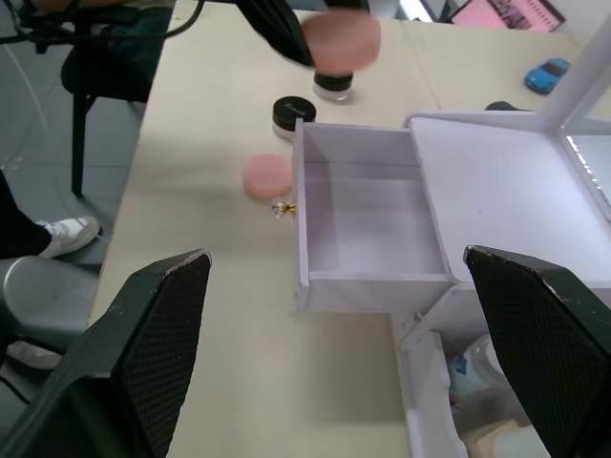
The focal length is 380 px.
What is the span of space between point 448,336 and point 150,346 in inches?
9.52

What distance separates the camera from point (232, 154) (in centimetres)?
42.1

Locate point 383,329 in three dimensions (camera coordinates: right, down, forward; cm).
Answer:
(6.5, 9.0, 32.0)

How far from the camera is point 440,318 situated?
9.52 inches

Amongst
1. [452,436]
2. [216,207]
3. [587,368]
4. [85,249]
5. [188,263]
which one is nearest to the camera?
[587,368]

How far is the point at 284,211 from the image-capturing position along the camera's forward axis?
26.8 centimetres

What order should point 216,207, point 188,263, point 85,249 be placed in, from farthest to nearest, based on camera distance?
point 85,249, point 216,207, point 188,263

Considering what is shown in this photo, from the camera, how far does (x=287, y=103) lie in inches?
17.62

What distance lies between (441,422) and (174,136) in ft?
1.24

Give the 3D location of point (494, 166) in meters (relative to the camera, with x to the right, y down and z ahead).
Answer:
(0.139, -0.043, 0.280)

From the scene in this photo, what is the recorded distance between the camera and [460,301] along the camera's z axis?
0.728 feet

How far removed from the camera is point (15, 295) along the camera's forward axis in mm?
402

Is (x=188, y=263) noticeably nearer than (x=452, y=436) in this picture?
Yes

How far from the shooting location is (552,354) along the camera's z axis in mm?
69

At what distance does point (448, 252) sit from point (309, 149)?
13.9 centimetres

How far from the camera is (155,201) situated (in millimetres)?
370

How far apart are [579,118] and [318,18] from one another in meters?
0.23

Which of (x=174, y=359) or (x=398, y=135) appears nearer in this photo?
(x=174, y=359)

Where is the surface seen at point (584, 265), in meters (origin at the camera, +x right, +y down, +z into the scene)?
(0.171, 0.026, 0.229)

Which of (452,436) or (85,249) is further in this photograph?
(85,249)

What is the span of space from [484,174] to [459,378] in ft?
0.47

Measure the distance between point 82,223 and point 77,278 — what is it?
861mm

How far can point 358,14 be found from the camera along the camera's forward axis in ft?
0.78
